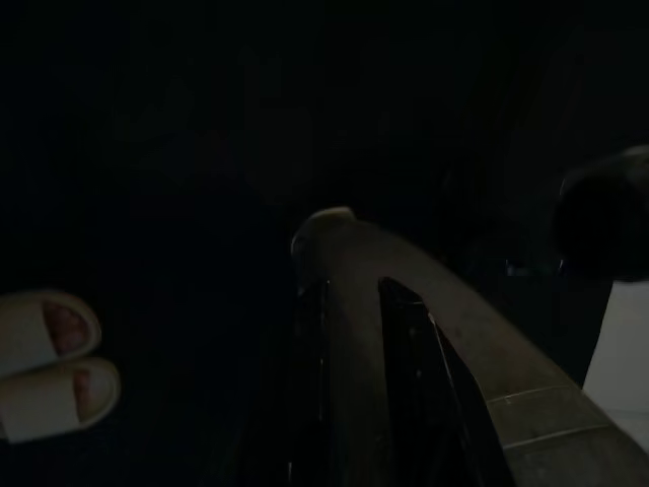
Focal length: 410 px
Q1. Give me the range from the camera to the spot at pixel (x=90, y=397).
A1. Depth: 47.8 cm.

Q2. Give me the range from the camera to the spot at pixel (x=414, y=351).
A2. Depth: 8.0 cm.

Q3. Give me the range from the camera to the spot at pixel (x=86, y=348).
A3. Depth: 48.3 cm.

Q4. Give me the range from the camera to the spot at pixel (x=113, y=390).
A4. Depth: 49.3 cm.

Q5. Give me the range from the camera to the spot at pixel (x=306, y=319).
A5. Depth: 8.8 cm.

